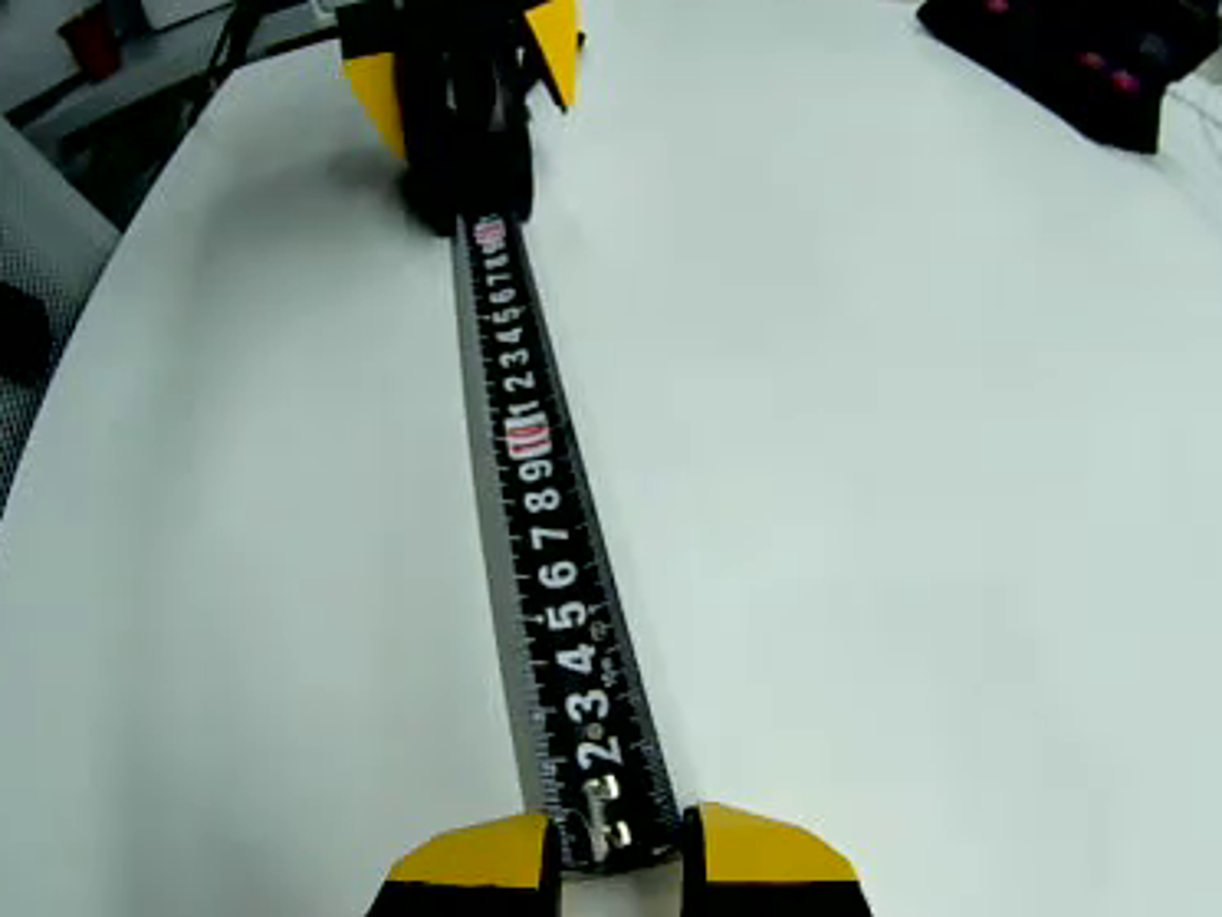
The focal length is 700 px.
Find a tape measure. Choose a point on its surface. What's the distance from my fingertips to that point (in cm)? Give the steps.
Where the fingertips would meet: pixel (638, 789), depth: about 12.5 cm
Tape measure: pixel (573, 685), depth: about 13.7 cm
Ahead = object depth - fingertip depth = 13.7 - 12.5 = 1.2 cm
Right of the fingertips: about -1.3 cm
Down from the fingertips: about -1.8 cm
Total distance = sqrt(ahead^2 + right^2 + down^2) = sqrt(1.2^2 + (-1.3)^2 + (-1.8)^2) = 2.5 cm
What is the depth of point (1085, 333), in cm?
21.5
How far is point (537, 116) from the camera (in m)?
0.314
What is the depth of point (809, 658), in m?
0.148
